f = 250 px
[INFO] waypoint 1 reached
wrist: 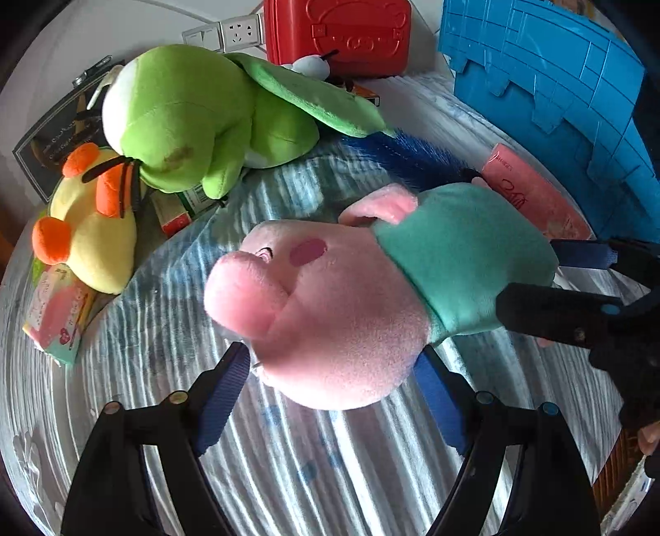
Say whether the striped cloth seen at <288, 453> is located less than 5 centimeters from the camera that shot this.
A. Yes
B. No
B
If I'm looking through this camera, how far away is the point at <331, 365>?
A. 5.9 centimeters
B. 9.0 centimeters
B
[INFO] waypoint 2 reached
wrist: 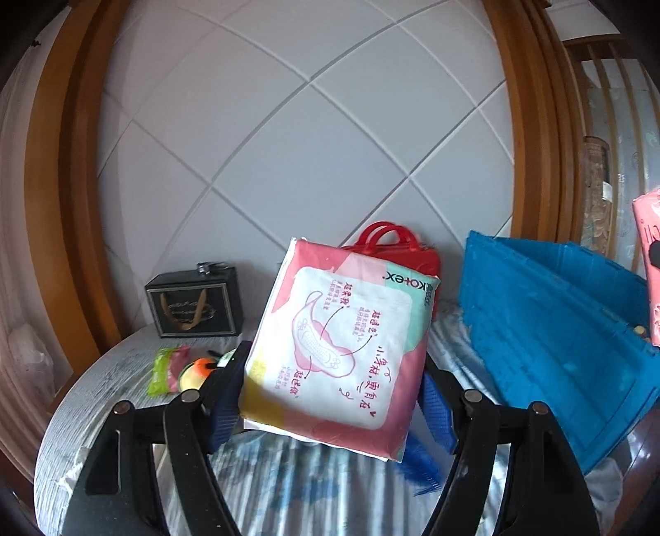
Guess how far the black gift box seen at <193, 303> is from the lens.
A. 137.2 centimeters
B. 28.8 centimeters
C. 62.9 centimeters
C
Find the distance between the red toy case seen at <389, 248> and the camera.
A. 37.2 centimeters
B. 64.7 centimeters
B
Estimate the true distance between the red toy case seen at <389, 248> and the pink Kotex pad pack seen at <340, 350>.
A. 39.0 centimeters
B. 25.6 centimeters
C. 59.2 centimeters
C
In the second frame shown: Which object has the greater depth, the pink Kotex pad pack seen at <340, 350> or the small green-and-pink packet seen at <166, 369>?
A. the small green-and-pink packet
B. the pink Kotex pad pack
A
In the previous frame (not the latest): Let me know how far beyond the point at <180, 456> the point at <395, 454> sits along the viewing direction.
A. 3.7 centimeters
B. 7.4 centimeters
B
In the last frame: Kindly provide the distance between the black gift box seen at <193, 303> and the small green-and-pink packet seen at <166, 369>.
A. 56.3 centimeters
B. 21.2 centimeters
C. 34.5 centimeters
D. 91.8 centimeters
B
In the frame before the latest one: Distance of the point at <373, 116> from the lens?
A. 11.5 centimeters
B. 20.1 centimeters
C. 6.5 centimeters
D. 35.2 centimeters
B
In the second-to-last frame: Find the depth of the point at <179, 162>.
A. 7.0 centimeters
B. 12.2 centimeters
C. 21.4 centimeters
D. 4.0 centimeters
B
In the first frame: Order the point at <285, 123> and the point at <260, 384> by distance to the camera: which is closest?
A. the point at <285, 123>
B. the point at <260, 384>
B
